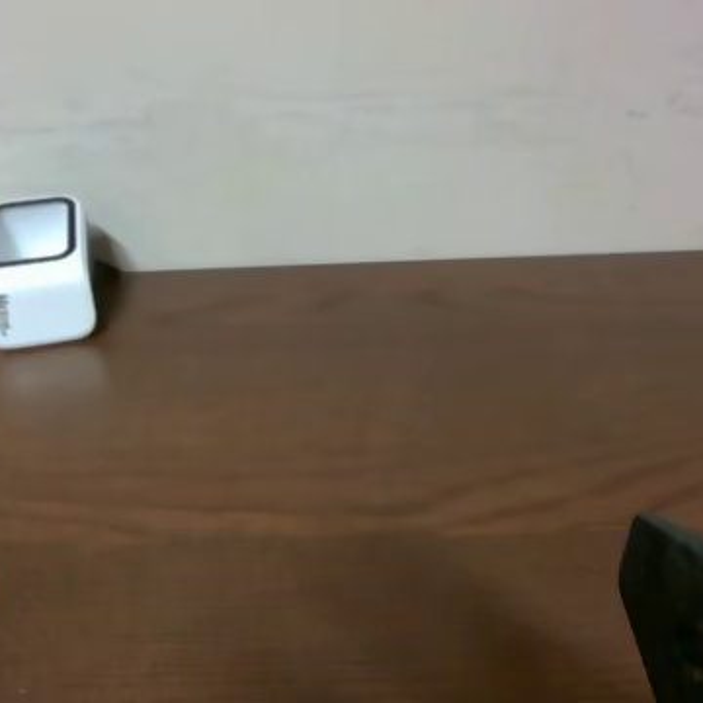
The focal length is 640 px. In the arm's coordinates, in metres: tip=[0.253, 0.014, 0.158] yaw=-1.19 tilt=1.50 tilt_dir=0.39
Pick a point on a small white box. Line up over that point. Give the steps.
Small white box: pixel (30, 270)
Going straight down, the gripper lands: below the picture
Gap right in the picture: about -0.204 m
Gap up in the picture: about 0.371 m
Picture right, in the arm's axes = (cos(yaw), sin(yaw)) = (cos(-1.19), sin(-1.19)) = (0.372, -0.928)
Picture up, in the arm's axes = (-sin(yaw), cos(yaw)) = (0.928, 0.372)
Move = gap right * picture right + gap up * picture up = -0.204 * (0.372, -0.928) + 0.371 * (0.928, 0.372) = (0.268, 0.327) m
Goal = tip + move = (0.253, 0.014) + (0.268, 0.327) = (0.521, 0.341) m
Distance to move = sqrt(0.268^2 + 0.327^2) = 0.423 m
Lined up to begin with (within 0.02 m)? 0.423 >= 0.02, so no
